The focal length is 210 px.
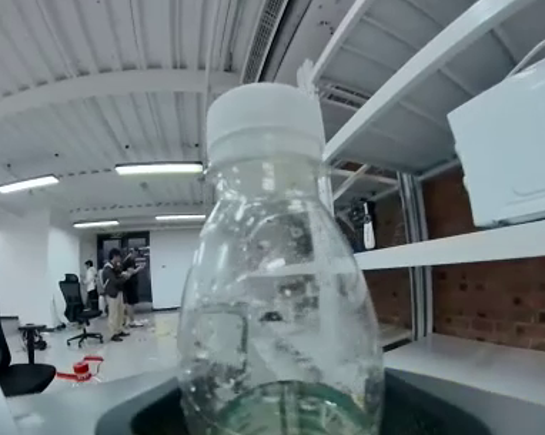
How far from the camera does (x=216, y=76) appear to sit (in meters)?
1.88

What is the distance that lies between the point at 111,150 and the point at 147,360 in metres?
2.90

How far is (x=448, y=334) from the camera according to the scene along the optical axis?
29.32 inches

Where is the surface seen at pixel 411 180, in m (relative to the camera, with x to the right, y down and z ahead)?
(0.712, -0.219, 1.000)

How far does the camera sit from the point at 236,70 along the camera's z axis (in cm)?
192.8

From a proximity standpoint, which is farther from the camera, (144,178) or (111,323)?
(144,178)

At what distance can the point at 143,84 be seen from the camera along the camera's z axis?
171.4 centimetres

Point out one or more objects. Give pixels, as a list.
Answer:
- clear glossy plastic bottle (281, 345)
- smooth white plastic cap (264, 119)
- red brick wall (514, 281)

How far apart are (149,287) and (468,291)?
6.13m

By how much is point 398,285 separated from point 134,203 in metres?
5.47

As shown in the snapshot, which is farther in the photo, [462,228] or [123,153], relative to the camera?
[123,153]

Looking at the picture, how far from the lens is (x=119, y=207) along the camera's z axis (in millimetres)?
4798

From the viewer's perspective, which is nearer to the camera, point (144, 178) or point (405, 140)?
point (405, 140)

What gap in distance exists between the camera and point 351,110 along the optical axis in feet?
3.73

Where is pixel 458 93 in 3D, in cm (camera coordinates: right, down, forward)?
(48.5, -36.8, 44.0)

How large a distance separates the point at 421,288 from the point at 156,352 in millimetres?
3155

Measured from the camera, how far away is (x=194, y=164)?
2.83 m

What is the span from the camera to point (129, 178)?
3.64 meters
